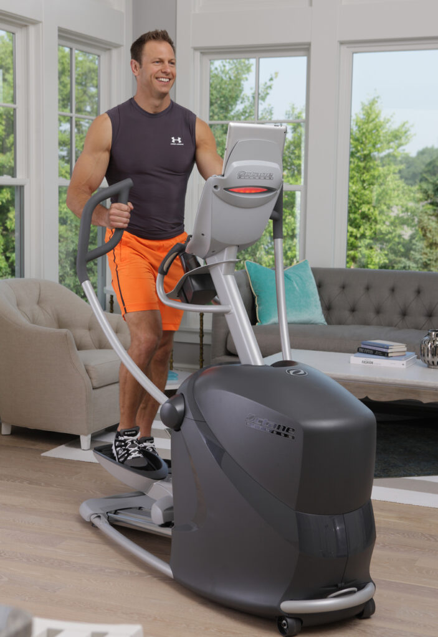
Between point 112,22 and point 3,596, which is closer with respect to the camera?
point 3,596

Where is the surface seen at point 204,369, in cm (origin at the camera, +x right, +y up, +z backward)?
(-4, -14, -213)

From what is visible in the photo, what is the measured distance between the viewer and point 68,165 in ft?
15.5

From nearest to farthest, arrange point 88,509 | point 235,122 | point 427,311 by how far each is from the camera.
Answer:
point 235,122
point 88,509
point 427,311

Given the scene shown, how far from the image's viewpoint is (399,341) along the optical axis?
13.9 feet

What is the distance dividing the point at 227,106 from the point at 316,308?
163 centimetres

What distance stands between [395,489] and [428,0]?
10.4 feet

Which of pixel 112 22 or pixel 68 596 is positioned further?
pixel 112 22

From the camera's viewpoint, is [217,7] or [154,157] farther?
[217,7]

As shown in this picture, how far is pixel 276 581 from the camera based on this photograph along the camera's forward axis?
75.6 inches

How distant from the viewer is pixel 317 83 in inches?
198

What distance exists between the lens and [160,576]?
89.4 inches

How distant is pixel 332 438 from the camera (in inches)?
73.7

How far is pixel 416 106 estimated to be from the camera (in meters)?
4.99

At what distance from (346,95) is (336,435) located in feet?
12.2

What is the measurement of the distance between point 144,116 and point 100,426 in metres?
1.56

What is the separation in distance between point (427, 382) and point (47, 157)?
2.52m

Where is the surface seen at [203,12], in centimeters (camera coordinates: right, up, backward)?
(-11, 208, -521)

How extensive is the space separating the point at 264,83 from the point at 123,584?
3.91m

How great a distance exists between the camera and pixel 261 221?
7.22ft

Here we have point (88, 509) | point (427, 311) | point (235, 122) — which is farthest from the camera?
point (427, 311)

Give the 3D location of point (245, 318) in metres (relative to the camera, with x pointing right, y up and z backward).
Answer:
(0.08, 0.00, -2.23)

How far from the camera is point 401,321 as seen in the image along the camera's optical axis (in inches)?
186
